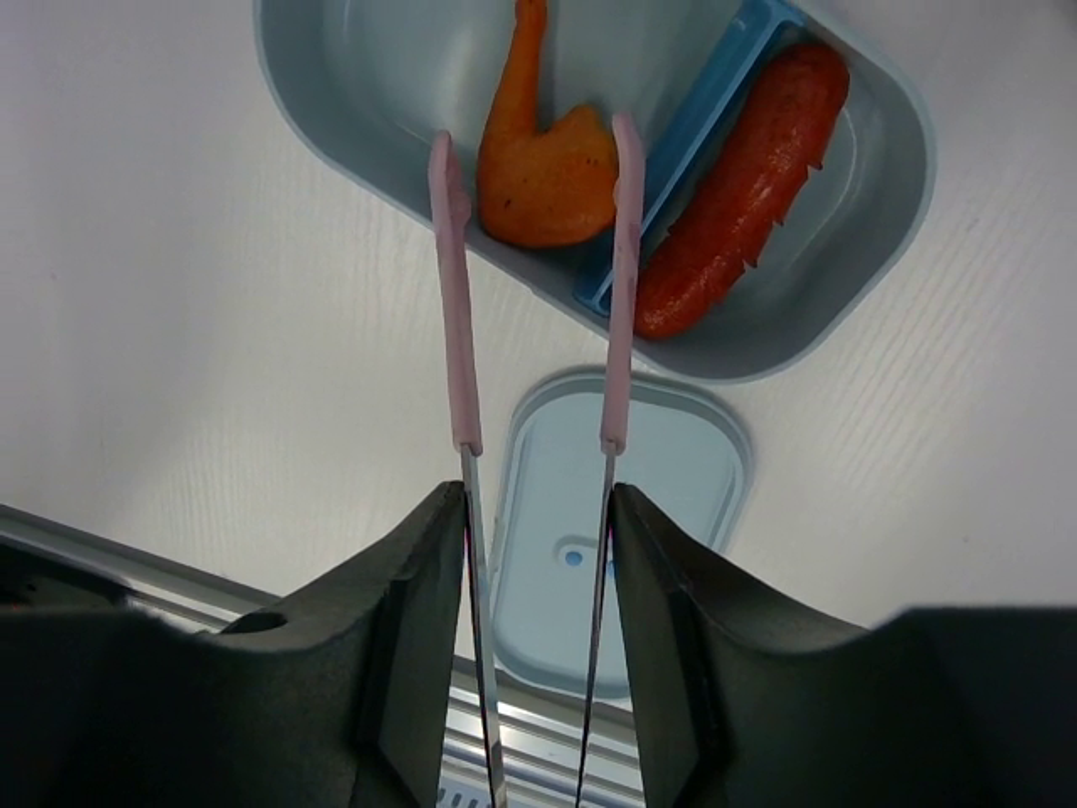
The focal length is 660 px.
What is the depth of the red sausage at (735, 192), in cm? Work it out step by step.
Actual size ≈ 2.6 cm
Edge pixels: (707, 175), (783, 220)
Apparent size = √((783 − 707)² + (220 − 175)²) = 88 px
Distance from the camera = focal length × actual size ÷ apparent size = 660 × 2.6 ÷ 88 = 19.5 cm
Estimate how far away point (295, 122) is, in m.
0.19
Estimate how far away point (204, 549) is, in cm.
35.3
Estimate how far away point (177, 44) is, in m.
0.23
